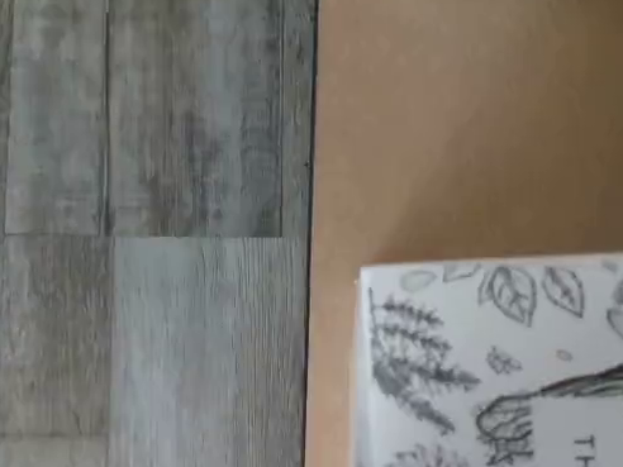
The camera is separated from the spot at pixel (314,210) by 304 mm.
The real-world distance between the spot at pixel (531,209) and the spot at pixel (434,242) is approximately 40 mm.
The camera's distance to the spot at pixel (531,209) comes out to 300 mm.
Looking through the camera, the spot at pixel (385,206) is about 302 mm away.
